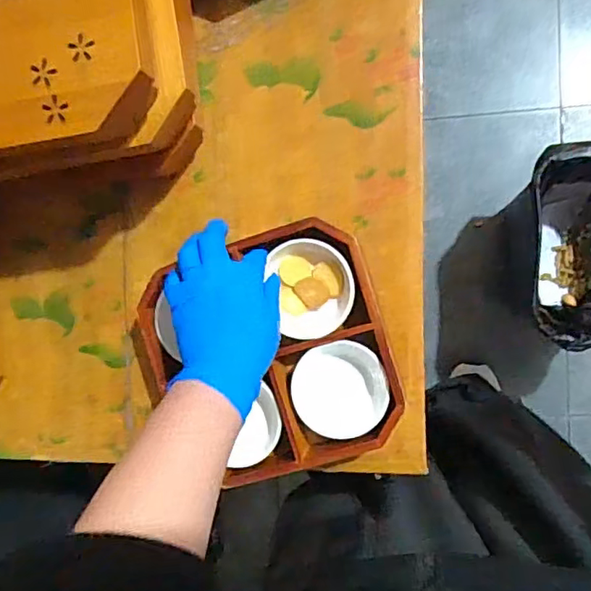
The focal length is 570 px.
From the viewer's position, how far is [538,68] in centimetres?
115.1

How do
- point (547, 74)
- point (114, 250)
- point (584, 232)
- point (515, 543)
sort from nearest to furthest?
point (515, 543) → point (114, 250) → point (584, 232) → point (547, 74)

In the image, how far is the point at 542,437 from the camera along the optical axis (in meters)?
0.726

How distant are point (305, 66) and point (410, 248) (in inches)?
7.72

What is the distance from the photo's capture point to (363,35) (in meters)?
0.523

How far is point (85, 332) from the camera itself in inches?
23.19

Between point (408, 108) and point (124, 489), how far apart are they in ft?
1.297

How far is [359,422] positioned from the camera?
0.503m

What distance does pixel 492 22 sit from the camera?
1.195 metres

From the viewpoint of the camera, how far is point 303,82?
1.775 ft

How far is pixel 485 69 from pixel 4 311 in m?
1.043

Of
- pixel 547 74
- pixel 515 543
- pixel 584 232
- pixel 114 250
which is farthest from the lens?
pixel 547 74

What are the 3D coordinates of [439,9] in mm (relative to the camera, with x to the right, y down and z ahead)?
(308, -609, 1230)

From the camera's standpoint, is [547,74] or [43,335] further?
[547,74]

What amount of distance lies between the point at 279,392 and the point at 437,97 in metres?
0.943

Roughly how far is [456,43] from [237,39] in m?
0.833

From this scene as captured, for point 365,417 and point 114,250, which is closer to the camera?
point 365,417

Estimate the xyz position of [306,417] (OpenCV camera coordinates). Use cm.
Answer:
(1.0, 10.8, 50.1)

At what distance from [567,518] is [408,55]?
440mm

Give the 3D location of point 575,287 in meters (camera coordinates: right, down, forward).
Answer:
(0.518, -0.015, 1.041)

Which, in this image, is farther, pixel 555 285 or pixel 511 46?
pixel 511 46

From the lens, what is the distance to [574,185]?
3.307 feet

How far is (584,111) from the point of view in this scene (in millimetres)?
1120
